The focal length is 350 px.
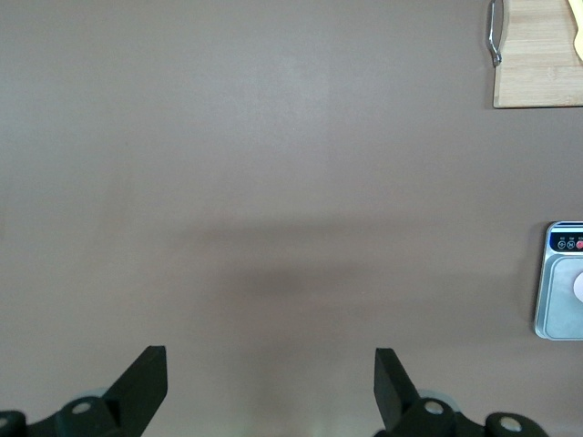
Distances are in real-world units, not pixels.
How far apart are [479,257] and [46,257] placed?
0.73 m

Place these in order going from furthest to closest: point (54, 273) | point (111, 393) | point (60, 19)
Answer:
point (54, 273) → point (60, 19) → point (111, 393)

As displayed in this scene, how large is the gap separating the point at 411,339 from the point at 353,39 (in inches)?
19.63

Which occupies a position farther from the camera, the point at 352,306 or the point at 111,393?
the point at 352,306

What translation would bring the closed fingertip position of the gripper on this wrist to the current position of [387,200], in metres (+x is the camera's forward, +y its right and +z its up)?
(0.402, 0.160, 0.097)

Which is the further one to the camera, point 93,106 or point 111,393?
point 93,106

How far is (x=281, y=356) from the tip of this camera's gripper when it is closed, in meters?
0.49

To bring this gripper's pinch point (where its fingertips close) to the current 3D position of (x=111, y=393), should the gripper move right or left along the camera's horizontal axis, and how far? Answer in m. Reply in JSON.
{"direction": "left", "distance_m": 0.049}

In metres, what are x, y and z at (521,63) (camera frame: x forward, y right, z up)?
(0.519, 0.337, 0.236)

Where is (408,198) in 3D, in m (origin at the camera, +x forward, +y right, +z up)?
(0.565, 0.183, 0.039)

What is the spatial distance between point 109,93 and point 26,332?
1.468 feet

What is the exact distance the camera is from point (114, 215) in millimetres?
577

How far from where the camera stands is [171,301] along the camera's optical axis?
1.992 feet

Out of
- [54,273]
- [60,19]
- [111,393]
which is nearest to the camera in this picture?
[111,393]

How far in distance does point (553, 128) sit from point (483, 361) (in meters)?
0.41

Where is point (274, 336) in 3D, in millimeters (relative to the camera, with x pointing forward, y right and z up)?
(618, -35, -200)

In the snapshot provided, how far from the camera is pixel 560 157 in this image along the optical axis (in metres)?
0.55

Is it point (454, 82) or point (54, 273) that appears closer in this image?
point (454, 82)

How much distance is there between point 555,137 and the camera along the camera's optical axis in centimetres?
54.3

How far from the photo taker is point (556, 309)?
22.36 inches

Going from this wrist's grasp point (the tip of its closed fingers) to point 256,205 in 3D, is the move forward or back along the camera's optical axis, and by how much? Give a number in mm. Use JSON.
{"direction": "forward", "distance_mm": 406}

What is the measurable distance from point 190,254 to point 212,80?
0.914ft

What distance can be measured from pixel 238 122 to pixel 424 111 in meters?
0.28

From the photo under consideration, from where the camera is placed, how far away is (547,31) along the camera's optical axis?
1.674 ft

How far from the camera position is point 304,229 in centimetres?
57.8

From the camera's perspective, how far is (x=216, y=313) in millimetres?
611

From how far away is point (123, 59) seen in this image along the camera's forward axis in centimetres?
52.7
